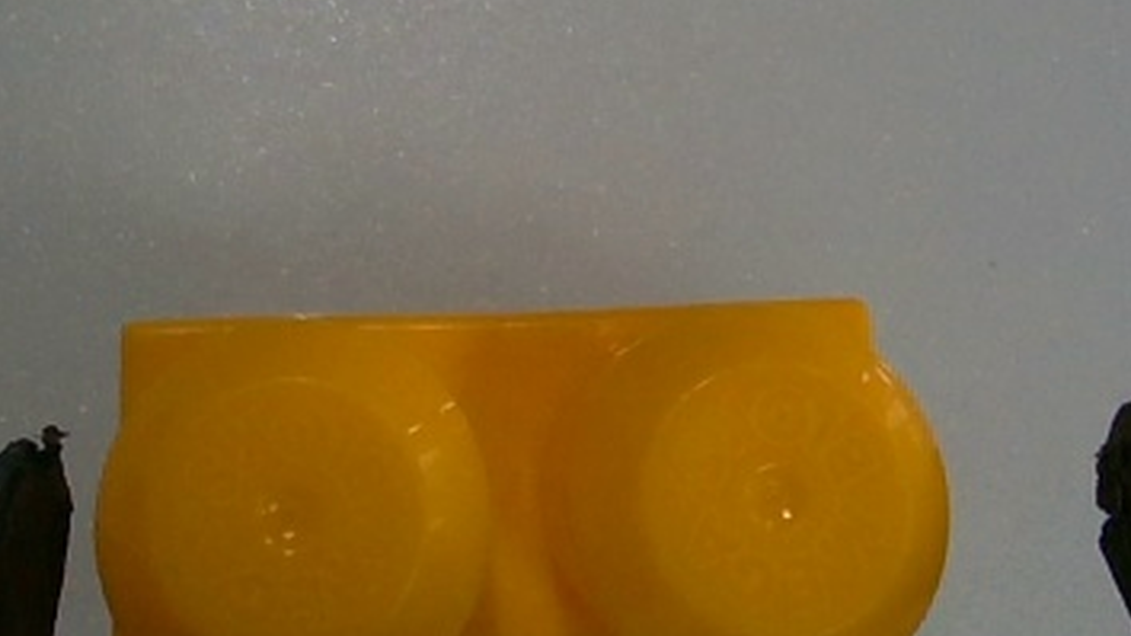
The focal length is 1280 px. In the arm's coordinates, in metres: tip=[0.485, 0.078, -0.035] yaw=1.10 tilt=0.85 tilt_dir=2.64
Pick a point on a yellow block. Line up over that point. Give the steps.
Yellow block: at (365, 516)
Going straight down, the gripper lands at: (545, 420)
Gap right in the image ≈ -0.015 m
Gap up in the image ≈ -0.009 m
Image right, in the arm's axes = (cos(yaw), sin(yaw)) = (cos(1.10), sin(1.10)) = (0.454, 0.891)
Image up, in the arm's axes = (-sin(yaw), cos(yaw)) = (-0.891, 0.454)
Move = gap right × image right + gap up × image up = -0.015 × (0.454, 0.891) + (-0.009) × (-0.891, 0.454) = (0.001, -0.017) m
New position = tip + move = (0.485, 0.078) + (0.001, -0.017) = (0.486, 0.061) m
Length of the move = √(0.001² + (-0.017)²) = 0.017 m
Already lined up (within 0.02 m)? 0.017 < 0.02, so yes
